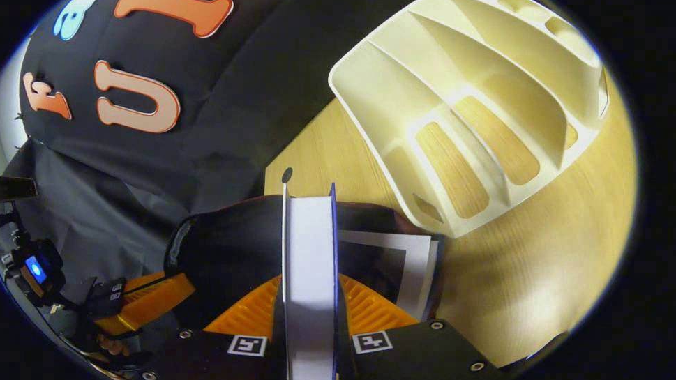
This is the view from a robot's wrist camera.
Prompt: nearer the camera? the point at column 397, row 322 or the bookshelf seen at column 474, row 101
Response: Of the two, the point at column 397, row 322 and the bookshelf seen at column 474, row 101, the one nearest the camera is the point at column 397, row 322.

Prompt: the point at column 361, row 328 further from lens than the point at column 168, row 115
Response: No

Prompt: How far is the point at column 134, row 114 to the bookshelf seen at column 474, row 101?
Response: Going straight from the point at column 134, row 114 to the bookshelf seen at column 474, row 101 covers 76.8 centimetres.

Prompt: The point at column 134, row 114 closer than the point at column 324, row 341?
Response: No

